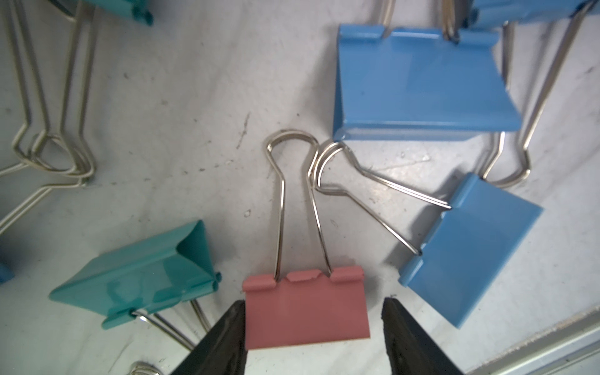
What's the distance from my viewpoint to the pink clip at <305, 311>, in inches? 3.2
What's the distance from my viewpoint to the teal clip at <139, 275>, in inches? 2.9
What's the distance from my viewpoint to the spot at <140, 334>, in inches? 4.0
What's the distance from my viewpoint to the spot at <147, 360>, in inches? 4.2
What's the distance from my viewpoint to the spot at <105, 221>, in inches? 3.3
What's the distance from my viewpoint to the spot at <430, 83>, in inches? 2.4
